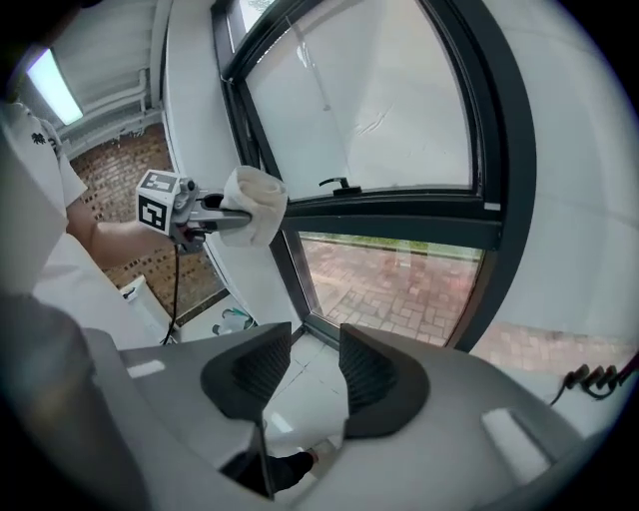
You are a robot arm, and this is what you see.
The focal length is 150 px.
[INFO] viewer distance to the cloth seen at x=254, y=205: 21.1 centimeters
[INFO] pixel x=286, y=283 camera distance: 85.5 centimeters
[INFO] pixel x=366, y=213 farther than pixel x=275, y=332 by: 27.4 centimeters
